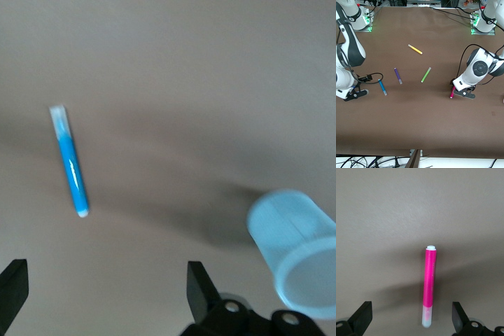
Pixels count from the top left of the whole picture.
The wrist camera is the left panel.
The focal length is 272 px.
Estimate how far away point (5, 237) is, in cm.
36.6
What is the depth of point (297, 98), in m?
0.27
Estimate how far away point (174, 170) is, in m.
0.31
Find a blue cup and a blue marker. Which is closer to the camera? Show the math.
Blue cup: at (305, 255), depth ≈ 23.5 cm
Blue marker: at (70, 160), depth ≈ 30.5 cm
Comparison: 23.5 < 30.5
Closer: blue cup
